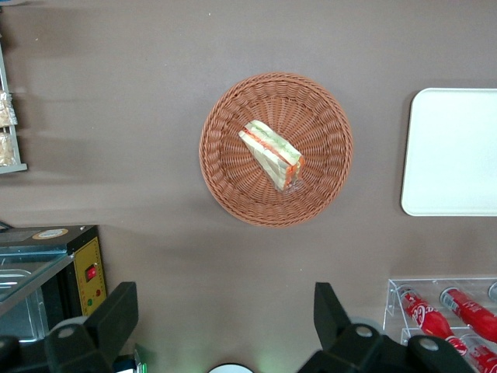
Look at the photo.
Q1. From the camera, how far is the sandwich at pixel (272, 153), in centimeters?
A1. Approx. 52.8 cm

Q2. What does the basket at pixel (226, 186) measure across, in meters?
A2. Approx. 0.295 m

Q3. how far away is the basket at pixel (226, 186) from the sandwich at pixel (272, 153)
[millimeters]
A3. Approx. 135 mm

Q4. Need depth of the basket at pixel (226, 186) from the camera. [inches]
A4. Approx. 24.1 in

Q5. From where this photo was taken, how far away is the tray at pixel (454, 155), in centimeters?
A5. Approx. 62.9 cm

